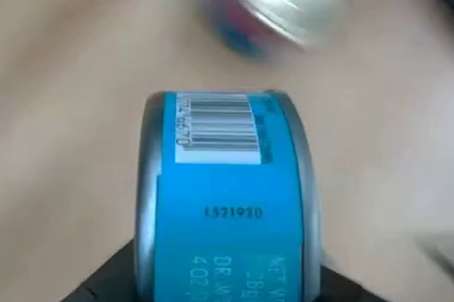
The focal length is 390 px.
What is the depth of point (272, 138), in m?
0.08
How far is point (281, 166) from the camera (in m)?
0.08
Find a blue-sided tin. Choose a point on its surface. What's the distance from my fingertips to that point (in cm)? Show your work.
Where the fingertips would meet: pixel (211, 249), depth: about 10.9 cm
Blue-sided tin: pixel (228, 243), depth: about 7.0 cm
Forward = object depth - fingertip depth = 7.0 - 10.9 = -3.9 cm
Right of the fingertips: about -0.1 cm
Down from the fingertips: about -0.8 cm
Distance = sqrt(forward^2 + right^2 + down^2) = sqrt((-3.9)^2 + (-0.1)^2 + (-0.8)^2) = 4.0 cm
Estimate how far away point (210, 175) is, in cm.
7.4
